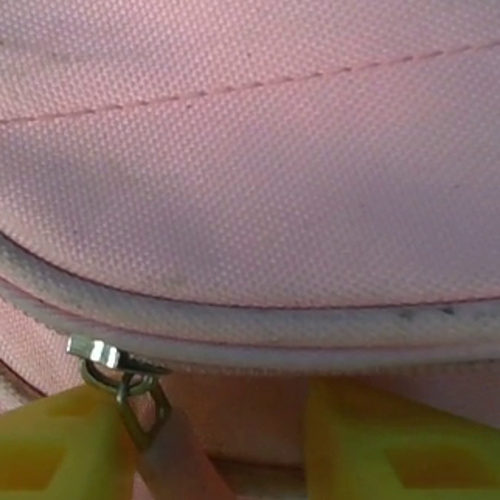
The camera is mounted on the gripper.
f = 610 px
Horizontal direction for moving the bag at <333, 159> to the metal zip slider at <103, 354>? (left/right)
left

To move toward the metal zip slider at <103, 354>, should the gripper go up or down in the image?
up

Up or down in the image: which way must the metal zip slider at <103, 354> move to reach the bag at <333, 159>?
up

